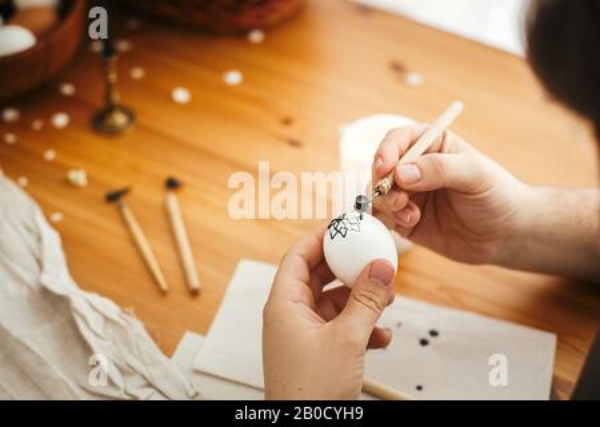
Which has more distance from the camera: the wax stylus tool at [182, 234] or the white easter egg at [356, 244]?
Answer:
The more distant is the wax stylus tool.
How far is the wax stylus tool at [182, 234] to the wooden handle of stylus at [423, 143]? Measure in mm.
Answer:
They're about 201mm apart.
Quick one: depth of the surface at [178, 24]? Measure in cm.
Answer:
Its depth is about 102cm.
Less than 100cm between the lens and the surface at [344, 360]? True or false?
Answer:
True.
